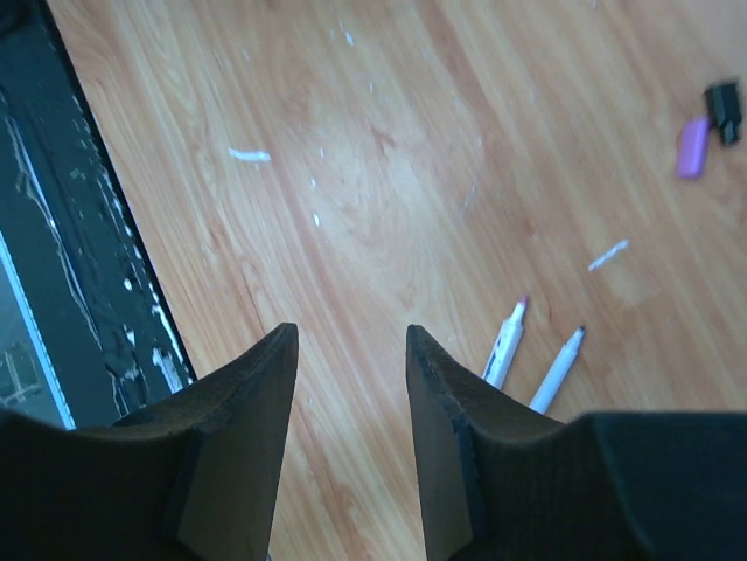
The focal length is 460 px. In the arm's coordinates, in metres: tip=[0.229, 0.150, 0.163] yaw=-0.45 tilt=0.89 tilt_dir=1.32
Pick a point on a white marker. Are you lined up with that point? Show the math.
White marker: pixel (543, 397)
Going straight down, the gripper lands at: (415, 306)
Offset right in the image ≈ 0.079 m
Offset up in the image ≈ -0.053 m
Image right, in the arm's axes = (cos(yaw), sin(yaw)) = (cos(-0.45), sin(-0.45)) = (0.900, -0.435)
Image up, in the arm's axes = (-sin(yaw), cos(yaw)) = (0.435, 0.900)
Move = offset right * image right + offset up * image up = 0.079 * (0.900, -0.435) + (-0.053) * (0.435, 0.900) = (0.048, -0.082) m
Target = tip + move = (0.229, 0.150) + (0.048, -0.082) = (0.277, 0.068) m
Length of the move = sqrt(0.048^2 + (-0.082)^2) = 0.095 m
Lined up (within 0.02 m)? 0.095 >= 0.02, so no
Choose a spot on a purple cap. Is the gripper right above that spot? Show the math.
Purple cap: pixel (693, 149)
Going straight down, the gripper lands at: (415, 306)
Offset right in the image ≈ 0.157 m
Offset up in the image ≈ 0.091 m
Image right, in the arm's axes = (cos(yaw), sin(yaw)) = (cos(-0.45), sin(-0.45)) = (0.900, -0.435)
Image up, in the arm's axes = (-sin(yaw), cos(yaw)) = (0.435, 0.900)
Move = offset right * image right + offset up * image up = 0.157 * (0.900, -0.435) + 0.091 * (0.435, 0.900) = (0.181, 0.014) m
Target = tip + move = (0.229, 0.150) + (0.181, 0.014) = (0.410, 0.164) m
Length of the move = sqrt(0.181^2 + 0.014^2) = 0.182 m
Lined up (within 0.02 m)? 0.182 >= 0.02, so no
